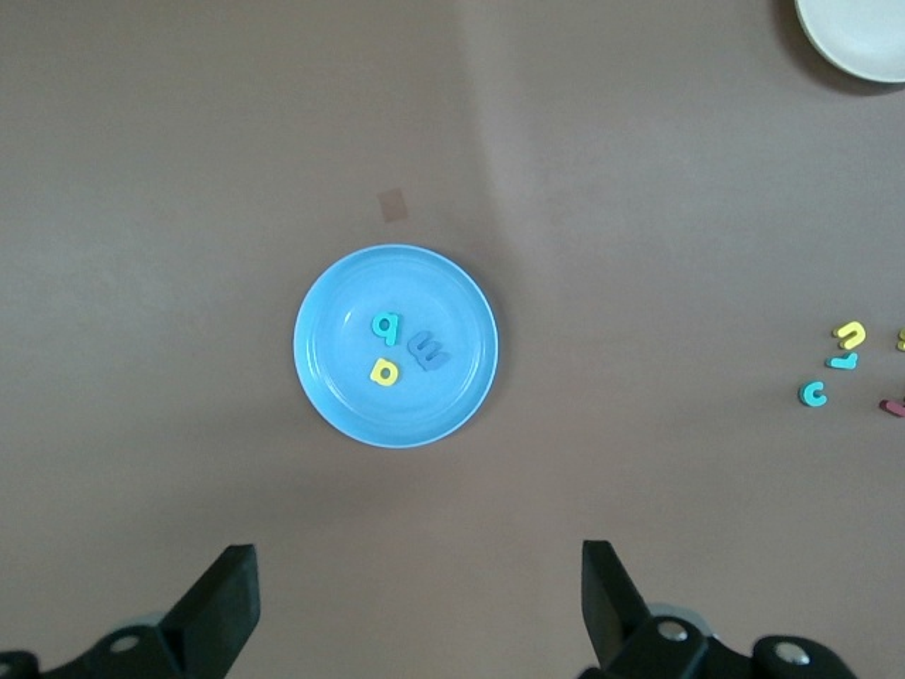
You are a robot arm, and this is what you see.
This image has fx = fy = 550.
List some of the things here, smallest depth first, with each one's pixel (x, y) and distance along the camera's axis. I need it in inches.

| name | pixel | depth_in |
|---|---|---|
| yellow letter | [851, 334] | 21.3 |
| blue plate | [396, 345] | 21.6 |
| yellow letter | [385, 372] | 21.6 |

